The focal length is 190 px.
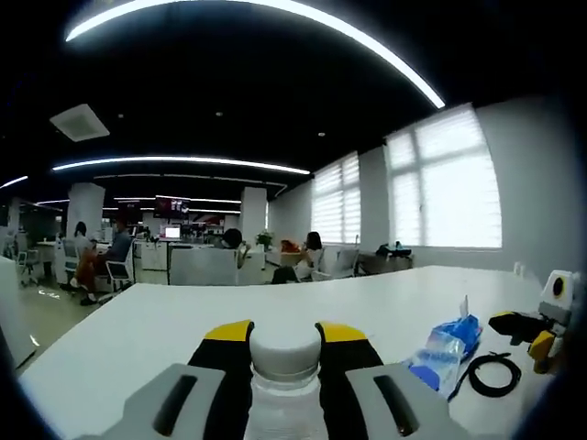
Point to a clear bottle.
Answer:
(284, 395)

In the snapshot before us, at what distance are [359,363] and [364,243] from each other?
3.43 metres

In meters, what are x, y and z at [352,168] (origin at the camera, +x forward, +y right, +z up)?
(3.647, 1.246, 1.265)

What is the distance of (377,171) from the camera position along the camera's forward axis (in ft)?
9.87

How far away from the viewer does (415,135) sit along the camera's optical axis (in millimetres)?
2243

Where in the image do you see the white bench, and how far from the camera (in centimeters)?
(184,321), 43.0 centimeters

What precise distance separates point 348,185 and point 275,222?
267.3 centimetres

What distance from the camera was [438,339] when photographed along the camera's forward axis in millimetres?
254

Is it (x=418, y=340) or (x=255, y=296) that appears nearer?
(x=418, y=340)

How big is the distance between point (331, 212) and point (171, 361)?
13.786 ft

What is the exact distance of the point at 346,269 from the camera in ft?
9.08

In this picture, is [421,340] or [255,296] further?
[255,296]

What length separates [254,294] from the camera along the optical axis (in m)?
0.76

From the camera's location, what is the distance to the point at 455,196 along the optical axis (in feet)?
5.66

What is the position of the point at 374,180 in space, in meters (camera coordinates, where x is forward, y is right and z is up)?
(3.065, 1.448, 0.878)

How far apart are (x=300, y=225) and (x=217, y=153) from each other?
9.578 ft

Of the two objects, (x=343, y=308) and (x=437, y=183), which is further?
(x=437, y=183)

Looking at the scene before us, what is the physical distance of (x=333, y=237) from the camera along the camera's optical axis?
409.6cm

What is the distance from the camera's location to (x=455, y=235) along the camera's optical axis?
1.73 m
